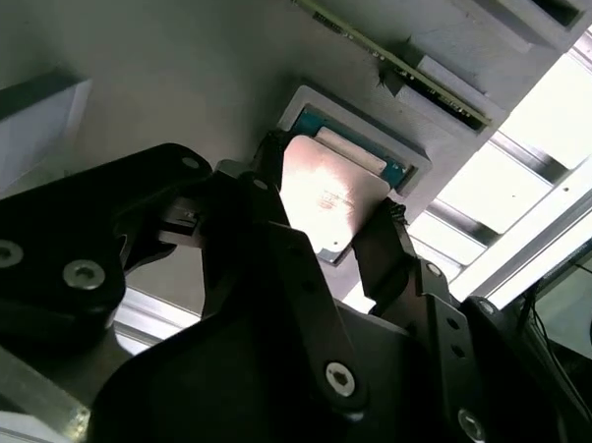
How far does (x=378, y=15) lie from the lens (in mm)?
128

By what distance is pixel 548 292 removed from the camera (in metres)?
1.13

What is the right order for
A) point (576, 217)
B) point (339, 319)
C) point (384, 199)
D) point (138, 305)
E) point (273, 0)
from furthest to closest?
point (138, 305)
point (576, 217)
point (384, 199)
point (273, 0)
point (339, 319)

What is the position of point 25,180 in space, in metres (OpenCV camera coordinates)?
(-0.118, -0.018, 0.169)

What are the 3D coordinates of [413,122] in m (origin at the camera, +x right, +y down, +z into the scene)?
(0.045, -0.038, 0.147)

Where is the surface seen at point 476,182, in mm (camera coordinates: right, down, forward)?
(79, -17, 169)

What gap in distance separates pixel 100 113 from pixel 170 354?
0.399ft

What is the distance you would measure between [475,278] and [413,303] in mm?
113

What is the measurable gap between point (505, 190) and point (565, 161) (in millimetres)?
26

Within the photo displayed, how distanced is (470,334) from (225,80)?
0.12 metres

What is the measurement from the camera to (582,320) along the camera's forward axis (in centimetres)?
119.0

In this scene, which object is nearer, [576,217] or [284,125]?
[284,125]

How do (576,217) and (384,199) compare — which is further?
(576,217)

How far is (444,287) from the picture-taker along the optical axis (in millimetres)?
114

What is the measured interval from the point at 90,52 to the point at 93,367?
121mm

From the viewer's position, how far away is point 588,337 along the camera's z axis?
1233 mm

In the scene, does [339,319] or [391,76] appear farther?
[391,76]

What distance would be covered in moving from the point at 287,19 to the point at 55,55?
85mm

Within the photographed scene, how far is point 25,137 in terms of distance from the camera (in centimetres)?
12.4

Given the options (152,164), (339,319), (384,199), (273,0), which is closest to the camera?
(339,319)

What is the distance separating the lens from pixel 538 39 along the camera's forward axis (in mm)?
117

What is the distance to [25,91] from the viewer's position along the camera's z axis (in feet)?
0.40

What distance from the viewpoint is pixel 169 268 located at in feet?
0.64
